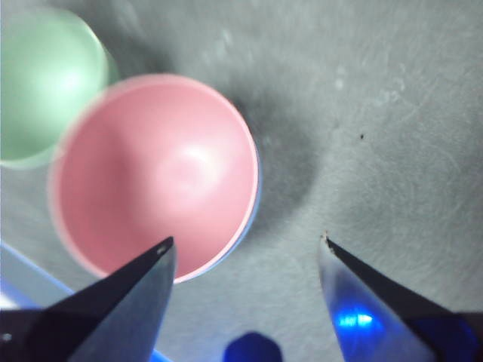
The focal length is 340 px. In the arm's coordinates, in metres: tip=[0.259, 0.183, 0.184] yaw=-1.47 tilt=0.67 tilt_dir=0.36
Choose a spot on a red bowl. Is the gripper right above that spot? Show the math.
Red bowl: at (155, 173)
Where the gripper would land: (284, 262)
Offset right in the picture ≈ -0.115 m
Offset up in the picture ≈ 0.079 m
Picture right, in the arm's axes = (cos(yaw), sin(yaw)) = (cos(-1.47), sin(-1.47)) = (0.101, -0.995)
Picture up, in the arm's axes = (-sin(yaw), cos(yaw)) = (0.995, 0.101)
Move = offset right · picture right + offset up · picture up = -0.115 · (0.101, -0.995) + 0.079 · (0.995, 0.101) = (0.067, 0.122) m
Target = tip + move = (0.259, 0.183) + (0.067, 0.122) = (0.326, 0.305) m
Distance to move = √(0.067² + 0.122²) = 0.139 m
Lined up (within 0.02 m)? 0.139 ≥ 0.02, so no
